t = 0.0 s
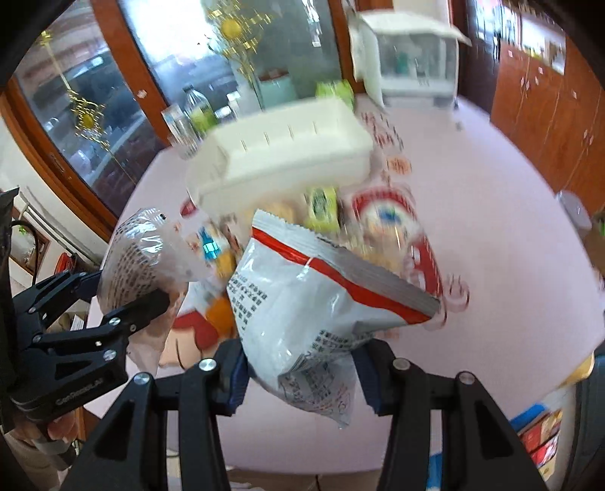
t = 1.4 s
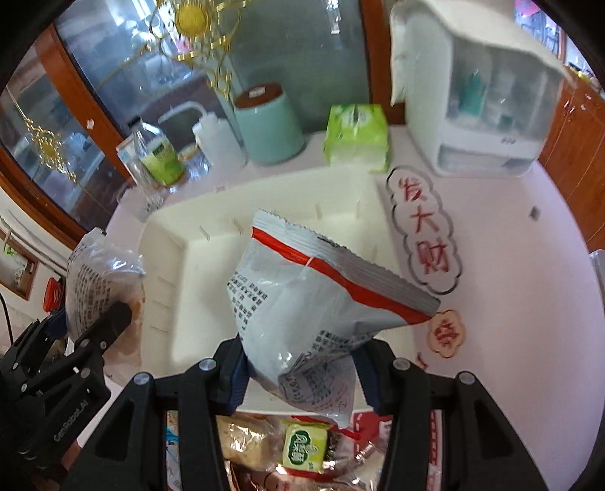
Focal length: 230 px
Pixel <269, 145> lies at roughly 35.9 centimeters from the camera.
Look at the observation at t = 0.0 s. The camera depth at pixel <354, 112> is 51.9 centimeters.
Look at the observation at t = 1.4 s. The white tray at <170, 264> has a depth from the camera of 31.1 centimeters.
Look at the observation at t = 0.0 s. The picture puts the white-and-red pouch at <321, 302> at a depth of 7.8 centimeters.
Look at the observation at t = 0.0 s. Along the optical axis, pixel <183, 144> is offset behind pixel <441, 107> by 12.0 centimeters.
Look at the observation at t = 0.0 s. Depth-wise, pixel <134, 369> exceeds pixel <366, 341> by 17.9 centimeters.
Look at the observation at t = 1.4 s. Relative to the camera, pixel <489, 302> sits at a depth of 21.3 centimeters.
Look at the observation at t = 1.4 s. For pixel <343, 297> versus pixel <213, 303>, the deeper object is pixel <213, 303>.
